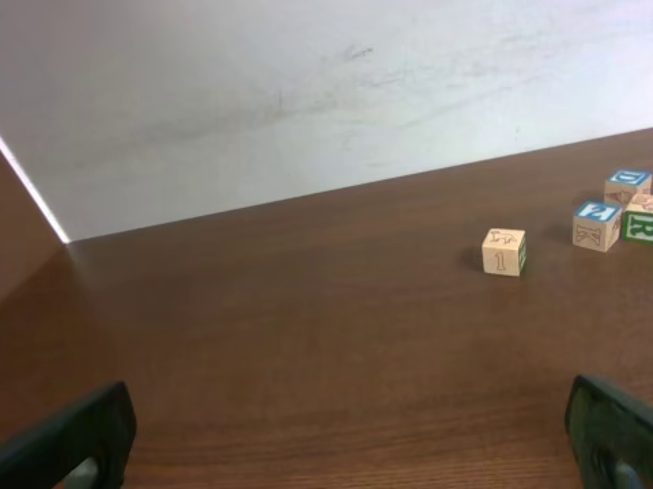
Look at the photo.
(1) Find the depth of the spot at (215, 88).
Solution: 58.4 centimetres
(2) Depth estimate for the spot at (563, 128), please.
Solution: 55.8 centimetres
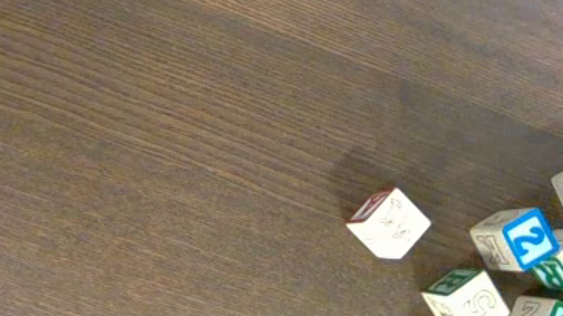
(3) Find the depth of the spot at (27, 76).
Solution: 29.1 centimetres
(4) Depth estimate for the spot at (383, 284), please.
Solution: 32.9 centimetres
